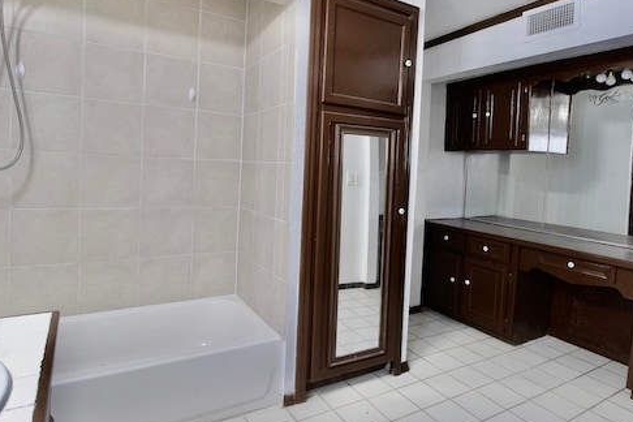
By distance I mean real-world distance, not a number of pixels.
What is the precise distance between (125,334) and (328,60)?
75.9 inches

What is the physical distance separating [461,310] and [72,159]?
2965mm

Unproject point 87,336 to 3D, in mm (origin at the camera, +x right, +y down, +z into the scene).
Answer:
(-1257, 684, 2149)

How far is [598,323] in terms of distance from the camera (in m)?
2.78

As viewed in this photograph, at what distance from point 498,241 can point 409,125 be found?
48.0 inches

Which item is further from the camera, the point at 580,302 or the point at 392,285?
the point at 580,302

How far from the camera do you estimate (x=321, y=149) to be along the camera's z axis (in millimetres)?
2000

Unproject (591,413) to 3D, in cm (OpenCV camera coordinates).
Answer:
(147, 107, 211)

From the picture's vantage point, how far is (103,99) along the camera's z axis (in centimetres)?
214

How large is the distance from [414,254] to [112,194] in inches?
95.4

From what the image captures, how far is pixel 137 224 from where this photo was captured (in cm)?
233

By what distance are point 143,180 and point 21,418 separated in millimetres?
1772

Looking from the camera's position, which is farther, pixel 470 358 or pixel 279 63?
pixel 470 358

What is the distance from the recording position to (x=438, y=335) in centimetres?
299

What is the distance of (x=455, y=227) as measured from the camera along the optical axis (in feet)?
10.3

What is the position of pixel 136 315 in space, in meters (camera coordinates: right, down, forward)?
(-1.07, 0.62, 2.31)

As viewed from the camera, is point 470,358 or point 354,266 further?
point 470,358

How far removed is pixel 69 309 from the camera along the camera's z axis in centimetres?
220

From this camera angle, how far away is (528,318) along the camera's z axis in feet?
9.51

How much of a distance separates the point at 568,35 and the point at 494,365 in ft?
6.97

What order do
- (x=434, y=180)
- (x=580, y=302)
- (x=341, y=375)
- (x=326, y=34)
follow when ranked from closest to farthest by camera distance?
(x=326, y=34) → (x=341, y=375) → (x=580, y=302) → (x=434, y=180)

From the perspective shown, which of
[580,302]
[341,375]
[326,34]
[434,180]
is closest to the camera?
[326,34]

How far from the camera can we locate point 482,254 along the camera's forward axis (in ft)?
9.74
